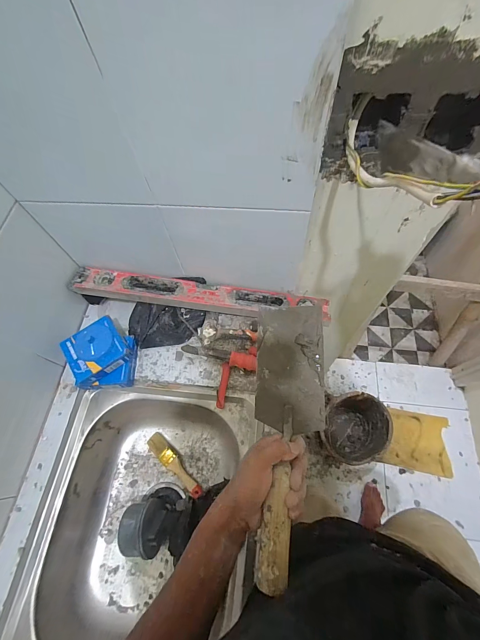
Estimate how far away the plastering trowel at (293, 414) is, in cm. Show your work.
Edge pixels: (285, 307), (285, 589)
Physical size across the line of sight ~ 36.8 cm
Apparent size = 589 - 307 = 282 px
Focal length ~ 290 px
Distance from the camera = focal length * physical size / apparent size = 290 * 36.8 / 282 = 37.8 cm
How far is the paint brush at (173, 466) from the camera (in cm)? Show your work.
Edge pixels: (150, 436), (202, 494)
Physical size across the line of sight ~ 17.6 cm
Apparent size = sqrt((202 - 150)**2 + (494 - 436)**2) = 78 px
Distance from the camera = focal length * physical size / apparent size = 290 * 17.6 / 78 = 65.4 cm
